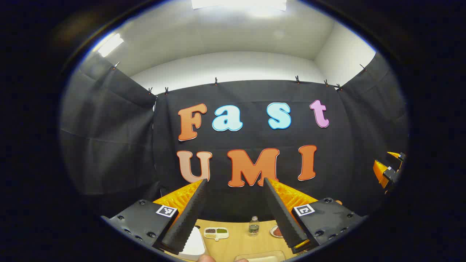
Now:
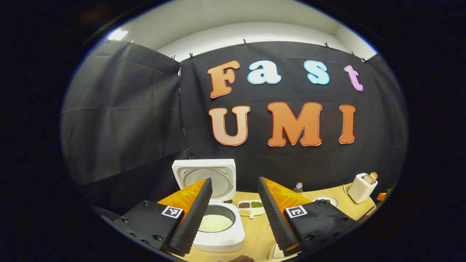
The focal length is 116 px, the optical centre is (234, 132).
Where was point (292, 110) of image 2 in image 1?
[249, 156]
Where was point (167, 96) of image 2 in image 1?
[142, 131]
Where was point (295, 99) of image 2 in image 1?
[253, 146]
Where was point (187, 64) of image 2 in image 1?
[161, 99]
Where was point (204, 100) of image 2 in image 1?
[173, 140]
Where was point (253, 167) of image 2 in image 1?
[216, 202]
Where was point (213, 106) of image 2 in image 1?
[181, 148]
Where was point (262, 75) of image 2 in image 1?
[225, 121]
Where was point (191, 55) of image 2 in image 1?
[167, 90]
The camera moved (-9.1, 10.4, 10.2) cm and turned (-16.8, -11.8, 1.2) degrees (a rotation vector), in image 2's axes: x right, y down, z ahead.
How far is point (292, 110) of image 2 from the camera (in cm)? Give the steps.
Match in image 1: (249, 156)
Lens distortion: too large to triangulate
Depth: about 62.7 cm
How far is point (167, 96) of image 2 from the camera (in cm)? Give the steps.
Match in image 1: (142, 131)
Lens distortion: too large to triangulate
Depth: about 84.4 cm
